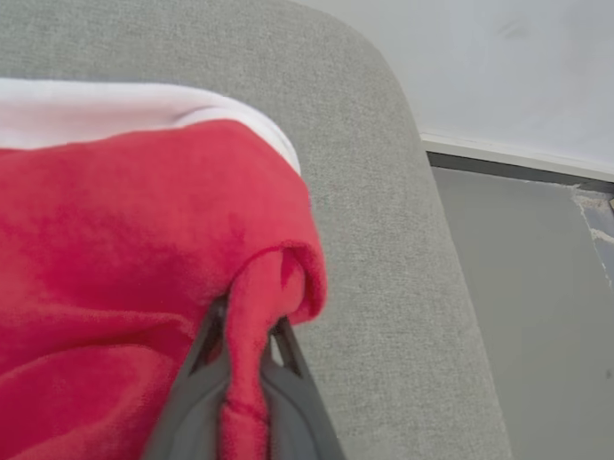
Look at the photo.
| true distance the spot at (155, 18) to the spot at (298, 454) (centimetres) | 25.1 |
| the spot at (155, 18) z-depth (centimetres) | 24.2 |
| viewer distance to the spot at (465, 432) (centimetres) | 20.9 |
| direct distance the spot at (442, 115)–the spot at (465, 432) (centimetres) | 58.4 |
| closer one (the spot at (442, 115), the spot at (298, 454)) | spot at (298, 454) |
